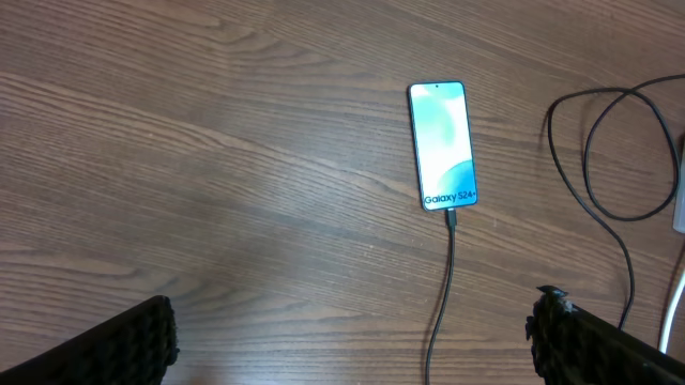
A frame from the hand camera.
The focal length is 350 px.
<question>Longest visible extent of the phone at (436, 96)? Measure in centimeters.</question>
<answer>15.7 centimeters</answer>
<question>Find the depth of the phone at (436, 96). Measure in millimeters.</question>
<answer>429 millimeters</answer>
